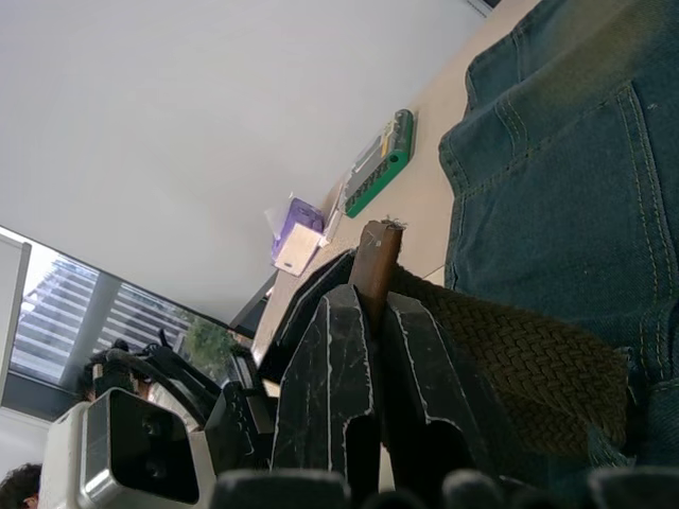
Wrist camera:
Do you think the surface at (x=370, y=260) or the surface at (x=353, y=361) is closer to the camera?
the surface at (x=353, y=361)
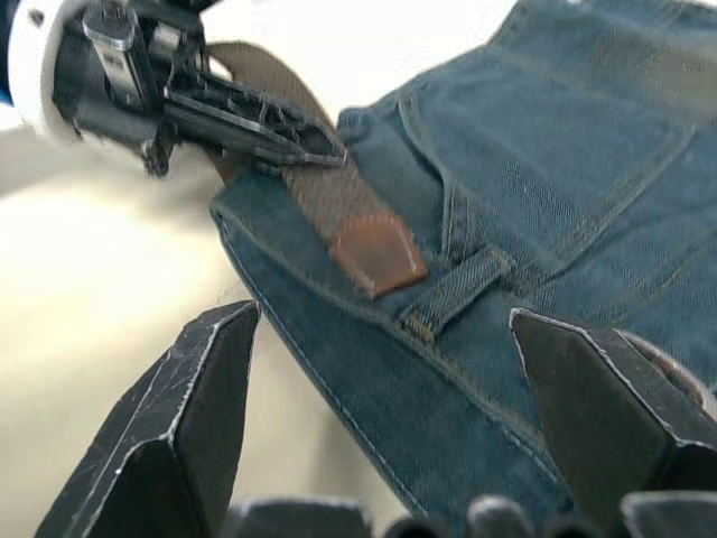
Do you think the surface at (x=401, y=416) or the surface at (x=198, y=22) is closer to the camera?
the surface at (x=401, y=416)
